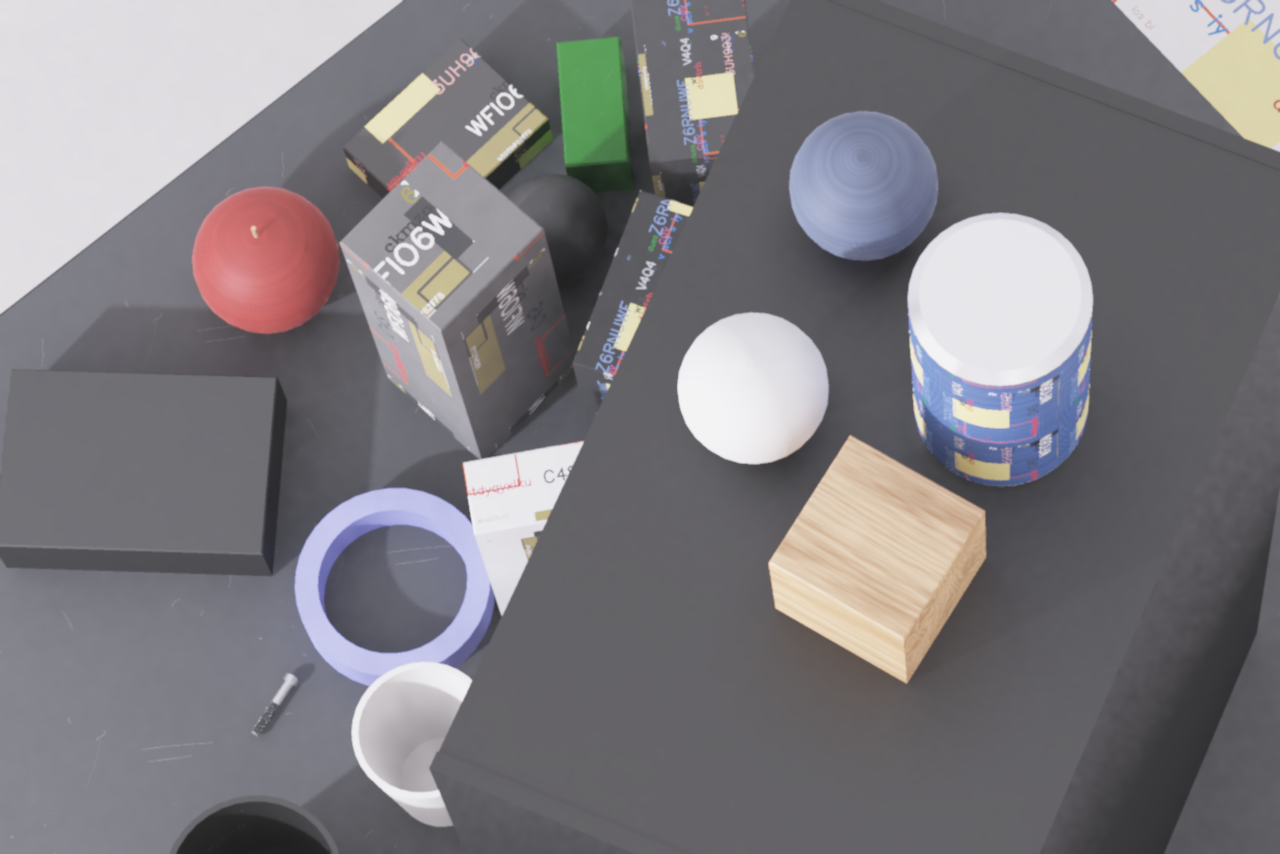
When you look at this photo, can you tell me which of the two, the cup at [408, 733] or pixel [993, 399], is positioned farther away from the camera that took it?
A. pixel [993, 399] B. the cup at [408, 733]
B
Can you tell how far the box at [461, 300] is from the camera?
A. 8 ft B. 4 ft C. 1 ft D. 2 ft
A
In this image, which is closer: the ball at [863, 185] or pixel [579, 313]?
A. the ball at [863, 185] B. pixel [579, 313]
A
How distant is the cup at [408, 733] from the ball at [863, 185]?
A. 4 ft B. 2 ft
B
